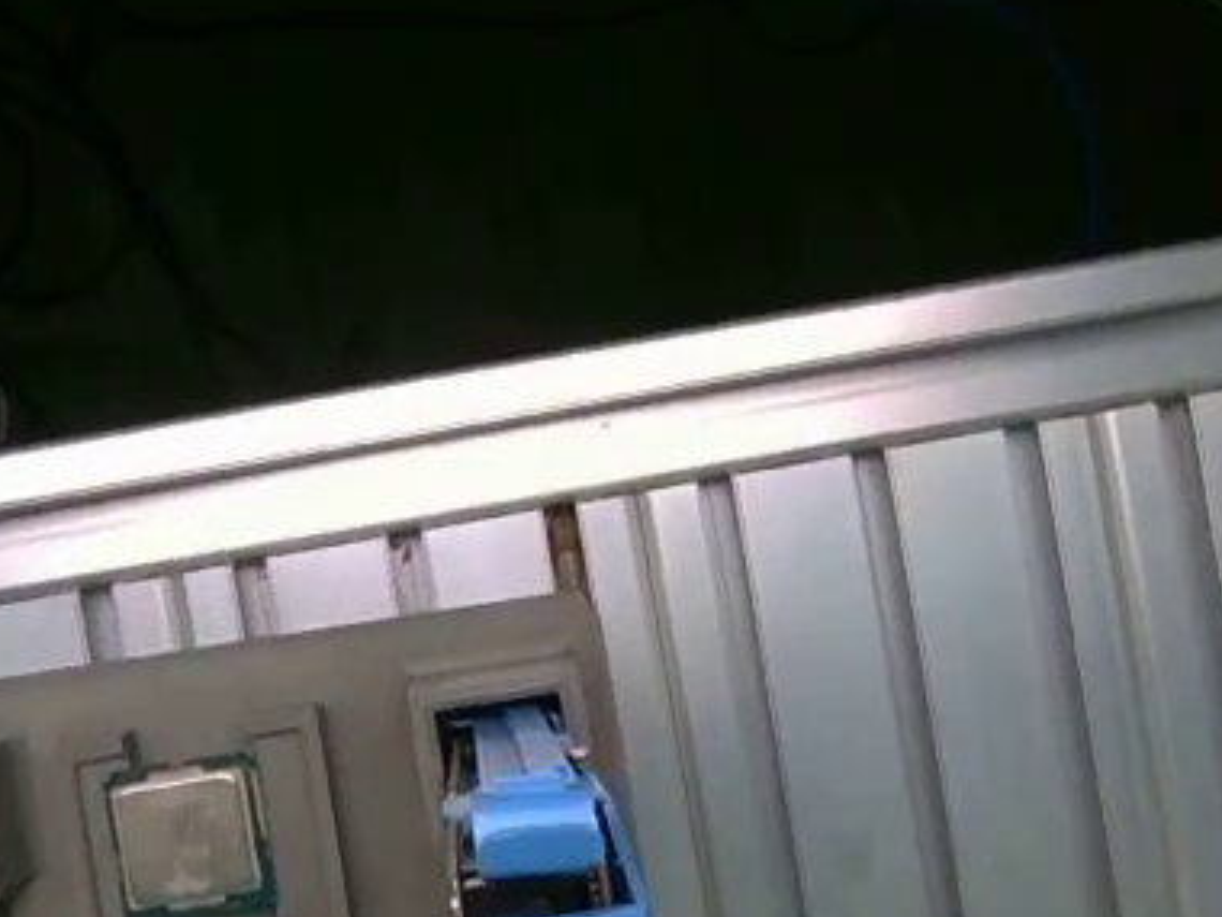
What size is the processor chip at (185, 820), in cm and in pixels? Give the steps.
Physical size ~ 3.6 cm
Opposite edges: (178, 766), (199, 912)
Size in the image = sqrt((199 - 178)**2 + (912 - 766)**2) = 148 px
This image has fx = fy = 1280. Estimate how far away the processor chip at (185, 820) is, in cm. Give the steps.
Distance from the camera = focal length * physical size / size in the image = 1280 * 3.6 / 148 = 31.1 cm
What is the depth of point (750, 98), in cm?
114.8
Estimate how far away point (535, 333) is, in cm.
114.7
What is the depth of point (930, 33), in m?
1.149
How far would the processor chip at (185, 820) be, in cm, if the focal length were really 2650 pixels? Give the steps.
Distance from the camera = focal length * physical size / size in the image = 2650 * 3.6 / 148 = 64.5 cm
